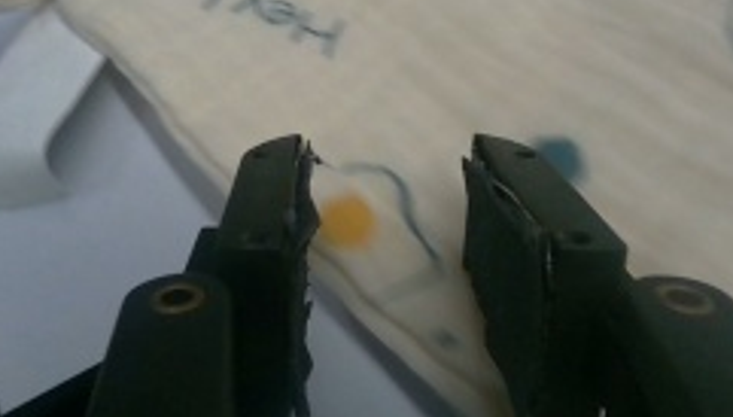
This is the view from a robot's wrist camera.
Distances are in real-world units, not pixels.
- I'd like to know the distance between the spot at pixel (469, 229) and the spot at pixel (220, 333). Answer in a sentence.
- The real-world distance between the spot at pixel (469, 229) and the spot at pixel (220, 333) is approximately 1.8 inches.
- What's nearer the camera in this picture, the spot at pixel (220, 333) or the spot at pixel (95, 74)? Answer in a sentence.
- Between the spot at pixel (220, 333) and the spot at pixel (95, 74), the lens is nearest to the spot at pixel (220, 333).
- When you look at this photo, can you tell me which of the two, the spot at pixel (506, 327) or the spot at pixel (387, 141), is positioned farther away from the camera that took it? Answer in a sentence.
- Measured from the camera, the farther of the spot at pixel (506, 327) and the spot at pixel (387, 141) is the spot at pixel (387, 141).
